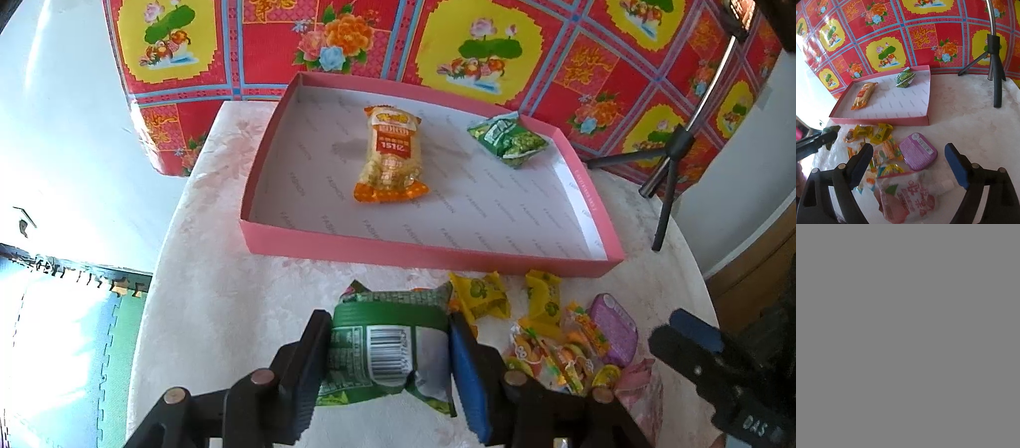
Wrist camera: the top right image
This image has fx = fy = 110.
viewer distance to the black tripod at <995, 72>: 15.0 cm.
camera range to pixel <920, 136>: 16.3 cm.
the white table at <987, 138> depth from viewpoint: 14.1 cm.
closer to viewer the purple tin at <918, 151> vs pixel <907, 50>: The purple tin at <918, 151>.
